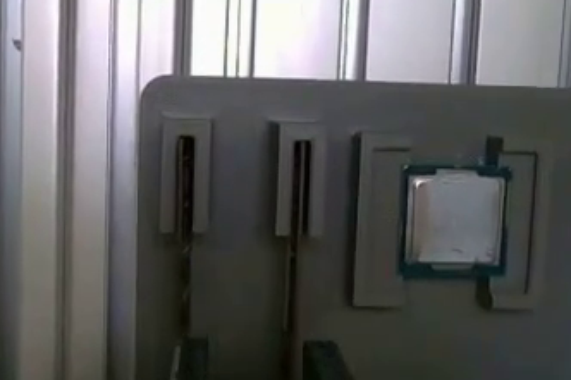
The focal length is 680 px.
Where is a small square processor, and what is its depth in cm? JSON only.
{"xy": [453, 229], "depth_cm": 22.2}
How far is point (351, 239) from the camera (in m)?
0.230
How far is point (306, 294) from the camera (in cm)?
23.2
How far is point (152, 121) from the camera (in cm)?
22.7
